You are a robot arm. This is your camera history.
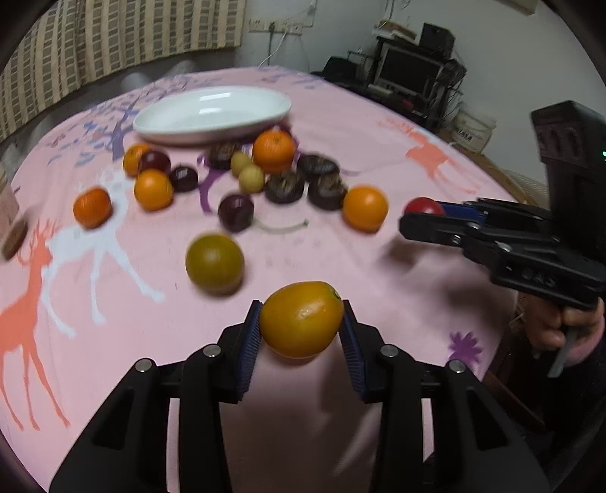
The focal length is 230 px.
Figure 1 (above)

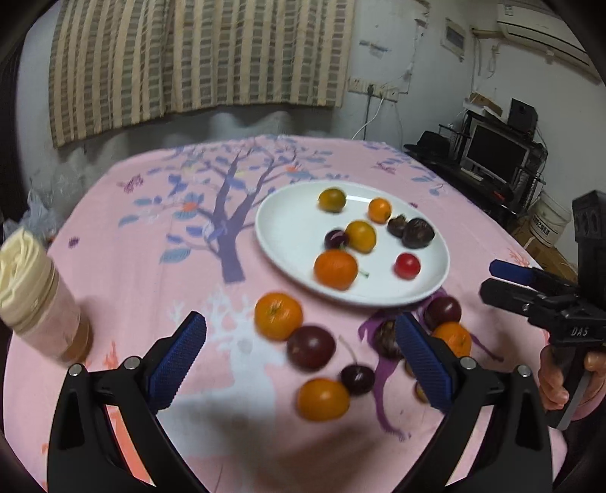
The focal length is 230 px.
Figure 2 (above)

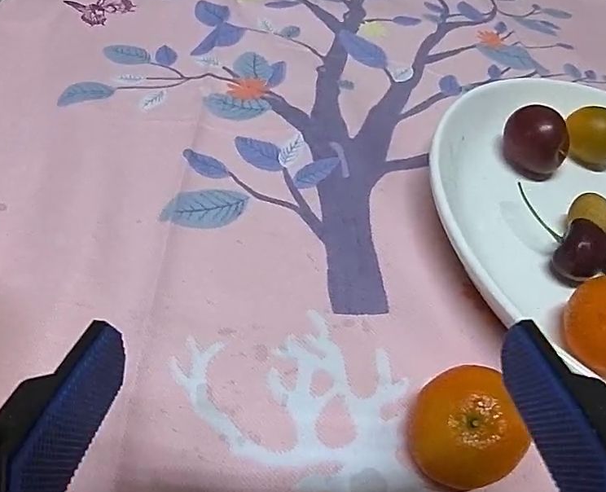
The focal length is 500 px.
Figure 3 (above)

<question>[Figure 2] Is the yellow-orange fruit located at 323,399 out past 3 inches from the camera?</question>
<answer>Yes</answer>
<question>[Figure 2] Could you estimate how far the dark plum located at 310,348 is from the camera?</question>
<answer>6.3 inches</answer>
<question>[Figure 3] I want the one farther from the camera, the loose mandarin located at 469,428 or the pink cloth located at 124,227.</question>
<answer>The pink cloth</answer>
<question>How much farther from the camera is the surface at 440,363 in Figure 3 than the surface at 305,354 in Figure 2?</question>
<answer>1.2 inches</answer>
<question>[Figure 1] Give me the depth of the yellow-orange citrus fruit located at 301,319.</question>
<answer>3.8 inches</answer>
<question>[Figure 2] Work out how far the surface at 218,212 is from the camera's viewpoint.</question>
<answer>13.0 inches</answer>
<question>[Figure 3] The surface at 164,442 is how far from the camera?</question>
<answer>6.3 inches</answer>
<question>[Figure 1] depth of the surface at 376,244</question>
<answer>7.3 inches</answer>
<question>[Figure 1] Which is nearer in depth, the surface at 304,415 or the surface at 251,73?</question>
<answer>The surface at 304,415</answer>
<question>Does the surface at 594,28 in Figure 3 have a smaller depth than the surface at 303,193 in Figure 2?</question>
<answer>No</answer>
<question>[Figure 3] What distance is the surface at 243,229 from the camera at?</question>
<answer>9.1 inches</answer>
